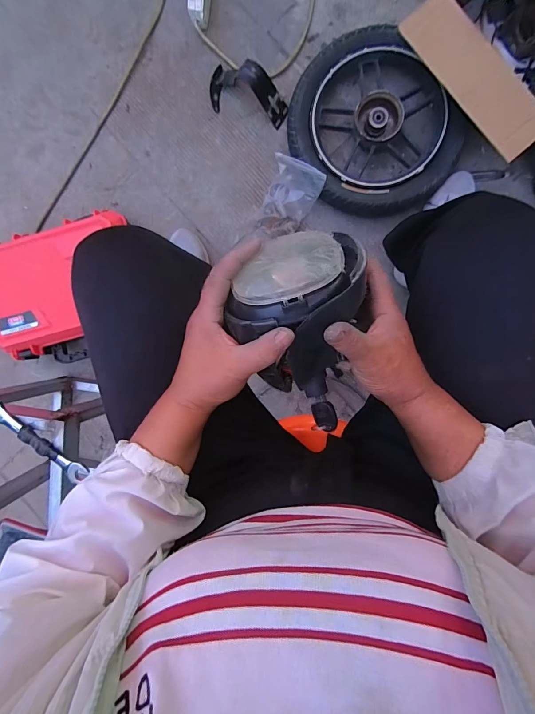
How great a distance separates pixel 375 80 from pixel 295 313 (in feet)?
2.406

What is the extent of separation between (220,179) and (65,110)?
41.9 cm

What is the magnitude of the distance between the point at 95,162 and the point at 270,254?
79.1cm

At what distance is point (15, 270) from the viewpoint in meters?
0.745

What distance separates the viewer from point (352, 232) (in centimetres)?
79.0

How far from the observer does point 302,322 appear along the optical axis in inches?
10.56

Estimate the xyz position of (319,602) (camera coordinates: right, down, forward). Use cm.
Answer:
(2.7, 12.7, 18.0)

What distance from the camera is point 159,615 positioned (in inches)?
7.21

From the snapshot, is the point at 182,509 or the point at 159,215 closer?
the point at 182,509

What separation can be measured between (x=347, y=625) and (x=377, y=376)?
7.26 inches

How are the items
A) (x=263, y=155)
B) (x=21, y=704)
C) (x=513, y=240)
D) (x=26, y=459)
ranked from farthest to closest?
(x=26, y=459) > (x=263, y=155) > (x=513, y=240) > (x=21, y=704)

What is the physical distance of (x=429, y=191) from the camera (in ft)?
2.335

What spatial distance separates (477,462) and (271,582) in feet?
0.656

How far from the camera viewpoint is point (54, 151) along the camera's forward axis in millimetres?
841

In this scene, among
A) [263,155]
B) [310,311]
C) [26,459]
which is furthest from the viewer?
[26,459]

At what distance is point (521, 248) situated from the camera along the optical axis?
0.331 meters

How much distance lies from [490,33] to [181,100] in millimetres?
665

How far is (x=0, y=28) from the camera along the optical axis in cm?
85.3

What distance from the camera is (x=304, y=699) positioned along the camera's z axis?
155 mm

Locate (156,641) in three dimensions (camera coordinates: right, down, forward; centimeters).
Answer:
(-5.4, 13.8, 17.1)

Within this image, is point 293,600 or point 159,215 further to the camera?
point 159,215

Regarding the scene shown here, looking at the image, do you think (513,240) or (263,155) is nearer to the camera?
(513,240)

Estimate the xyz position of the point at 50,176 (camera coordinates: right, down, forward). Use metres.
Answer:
(-0.525, -0.437, 0.846)
